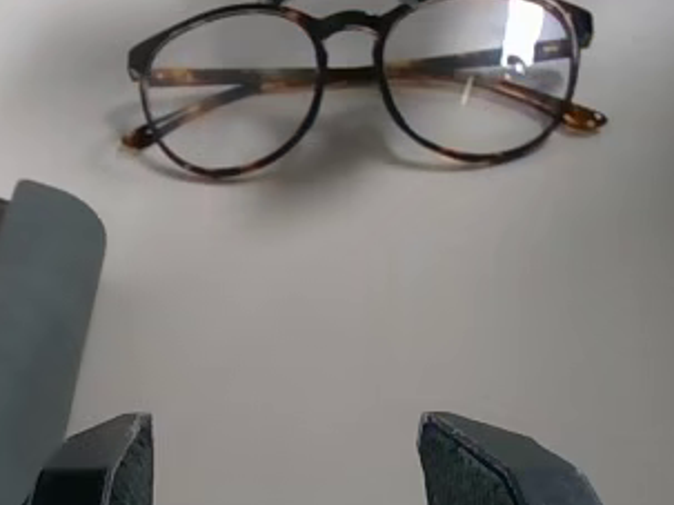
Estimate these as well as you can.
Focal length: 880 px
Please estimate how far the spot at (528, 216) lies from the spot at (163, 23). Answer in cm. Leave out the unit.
14.1
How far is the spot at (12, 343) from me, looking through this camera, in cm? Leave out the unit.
15.9
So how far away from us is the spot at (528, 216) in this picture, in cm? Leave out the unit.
21.7
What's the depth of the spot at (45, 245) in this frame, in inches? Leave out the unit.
7.1
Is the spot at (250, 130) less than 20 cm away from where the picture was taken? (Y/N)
N
